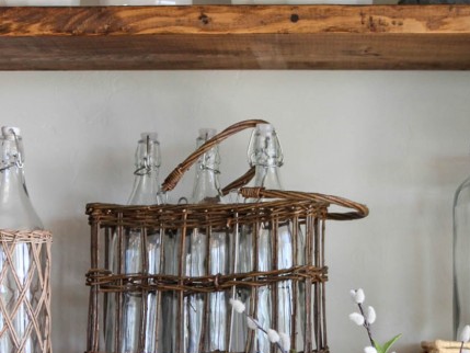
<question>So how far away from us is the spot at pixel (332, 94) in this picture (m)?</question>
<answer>2.26</answer>
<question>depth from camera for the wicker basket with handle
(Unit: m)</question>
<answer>2.07</answer>
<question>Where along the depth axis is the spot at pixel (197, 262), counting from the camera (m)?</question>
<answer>2.09</answer>
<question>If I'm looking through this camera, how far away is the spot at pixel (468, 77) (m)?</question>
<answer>2.26</answer>
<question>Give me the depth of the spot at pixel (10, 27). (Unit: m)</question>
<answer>2.04</answer>
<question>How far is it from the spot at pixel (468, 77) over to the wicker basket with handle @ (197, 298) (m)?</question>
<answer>0.48</answer>
